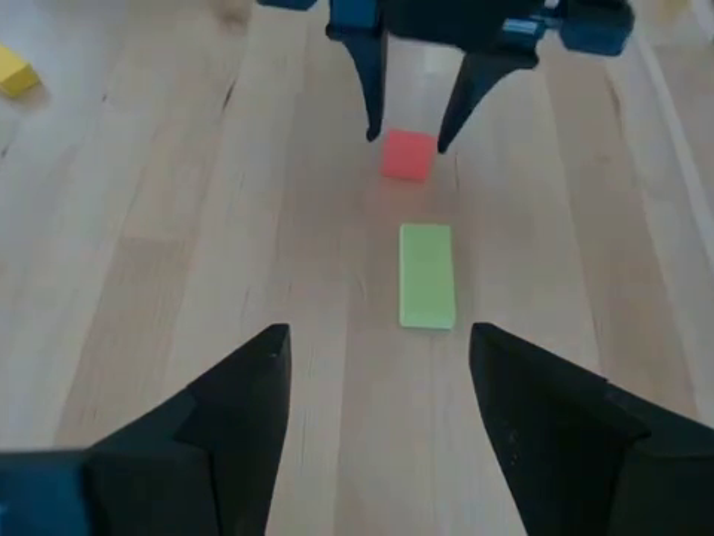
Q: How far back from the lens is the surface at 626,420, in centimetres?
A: 6.4cm
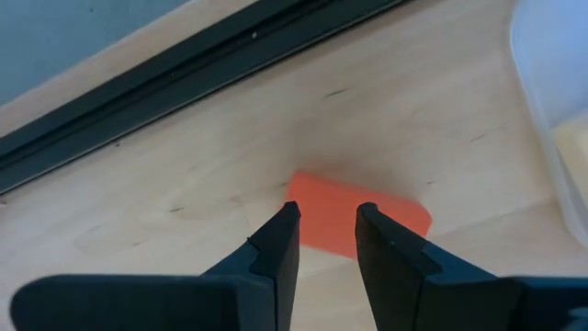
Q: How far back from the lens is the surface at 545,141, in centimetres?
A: 12.4cm
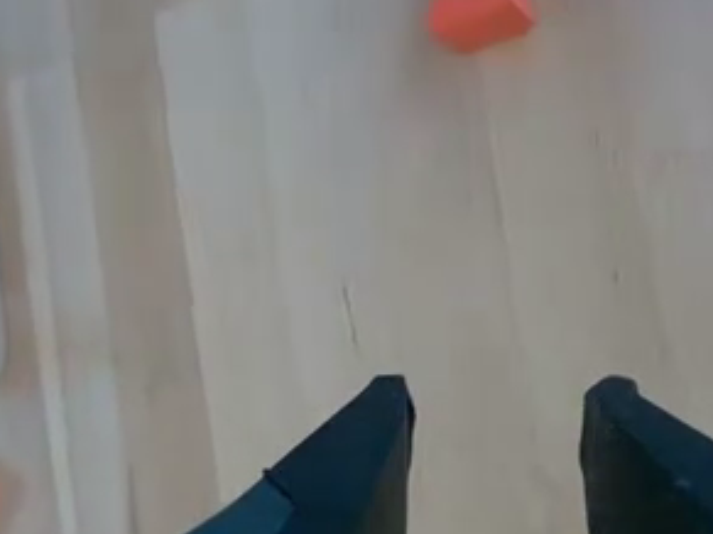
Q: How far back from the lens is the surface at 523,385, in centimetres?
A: 27.5cm
